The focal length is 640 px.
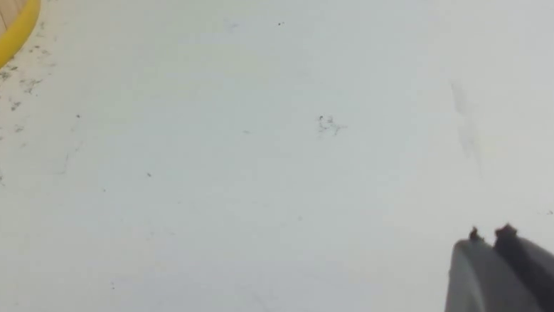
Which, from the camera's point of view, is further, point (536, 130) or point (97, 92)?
point (97, 92)

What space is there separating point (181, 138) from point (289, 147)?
0.05 metres

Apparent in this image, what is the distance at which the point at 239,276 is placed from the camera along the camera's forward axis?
0.858 feet

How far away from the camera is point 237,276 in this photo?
262 mm

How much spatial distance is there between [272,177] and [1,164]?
13.3 centimetres

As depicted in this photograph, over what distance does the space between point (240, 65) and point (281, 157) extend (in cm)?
7.5

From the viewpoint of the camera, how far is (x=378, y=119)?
322mm

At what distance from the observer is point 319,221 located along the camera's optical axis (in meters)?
0.28

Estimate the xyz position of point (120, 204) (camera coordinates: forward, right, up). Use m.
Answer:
(0.289, -0.071, -0.022)

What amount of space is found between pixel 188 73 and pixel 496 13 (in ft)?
0.59

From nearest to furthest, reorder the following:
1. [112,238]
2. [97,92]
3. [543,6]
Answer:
1. [112,238]
2. [97,92]
3. [543,6]

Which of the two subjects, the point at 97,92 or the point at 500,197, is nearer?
the point at 500,197

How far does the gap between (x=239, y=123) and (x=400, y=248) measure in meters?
0.10

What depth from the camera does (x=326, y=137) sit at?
12.37 inches

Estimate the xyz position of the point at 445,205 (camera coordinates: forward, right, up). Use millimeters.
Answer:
(284, 72, -21)

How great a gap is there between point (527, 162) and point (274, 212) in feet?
0.38

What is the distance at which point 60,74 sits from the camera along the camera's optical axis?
356 millimetres

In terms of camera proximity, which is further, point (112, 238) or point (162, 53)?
point (162, 53)

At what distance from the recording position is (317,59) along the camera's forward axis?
357 millimetres

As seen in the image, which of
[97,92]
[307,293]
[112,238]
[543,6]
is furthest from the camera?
[543,6]

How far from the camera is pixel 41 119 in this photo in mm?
330

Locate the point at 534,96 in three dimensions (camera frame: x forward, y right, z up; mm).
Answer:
(329, 127, 30)

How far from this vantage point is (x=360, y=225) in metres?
0.28
